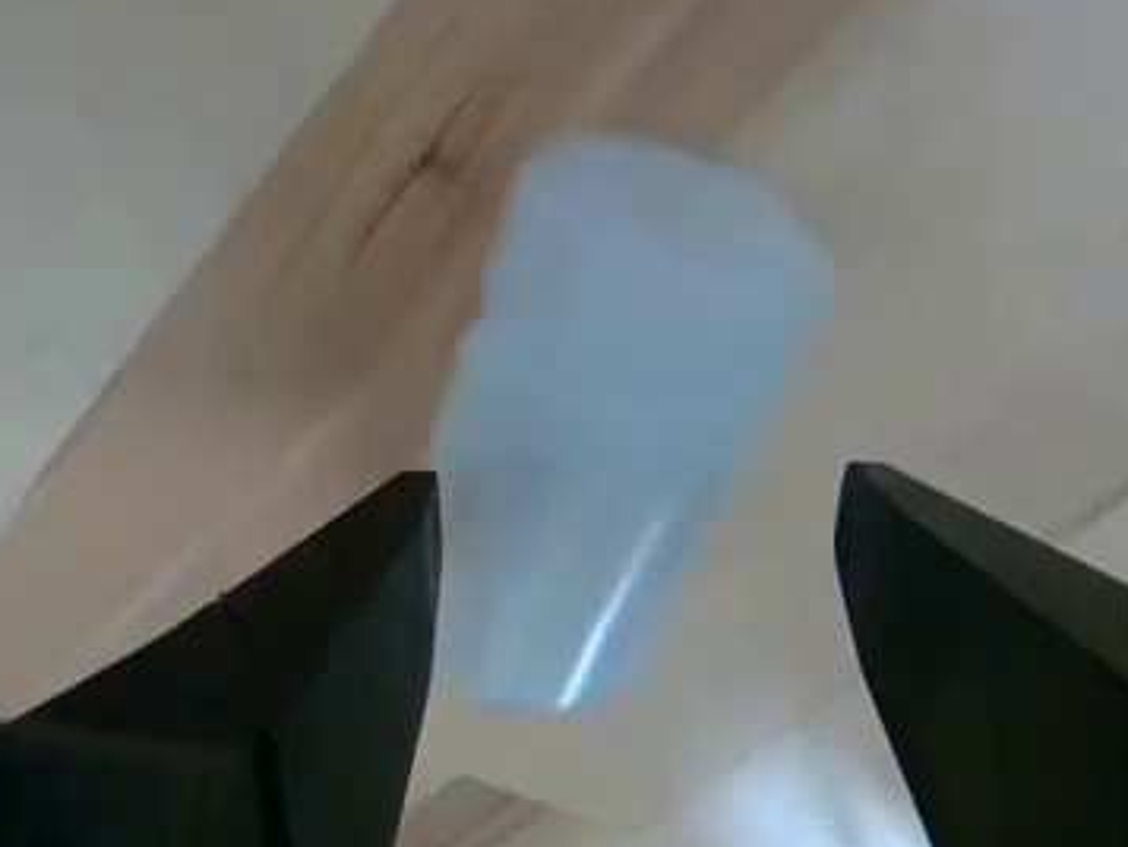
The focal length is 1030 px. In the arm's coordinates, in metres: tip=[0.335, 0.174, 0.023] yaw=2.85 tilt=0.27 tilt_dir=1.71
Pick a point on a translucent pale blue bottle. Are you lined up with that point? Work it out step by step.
Translucent pale blue bottle: pixel (617, 425)
Spot straight below the gripper: (605, 389)
Error right in the image: about 0.002 m
Error up in the image: about -0.006 m
Image right, in the arm's axes = (cos(yaw), sin(yaw)) = (cos(2.85), sin(2.85)) = (-0.958, 0.287)
Image up, in the arm's axes = (-sin(yaw), cos(yaw)) = (-0.287, -0.958)
Move = error right * image right + error up * image up = 0.002 * (-0.958, 0.287) + (-0.006) * (-0.287, -0.958) = (0.000, 0.006) m
New position = tip + move = (0.335, 0.174) + (0.000, 0.006) = (0.335, 0.180) m
Distance to move = sqrt(0.000^2 + 0.006^2) = 0.006 m
Lined up (within 0.02 m)? 0.006 < 0.02, so yes
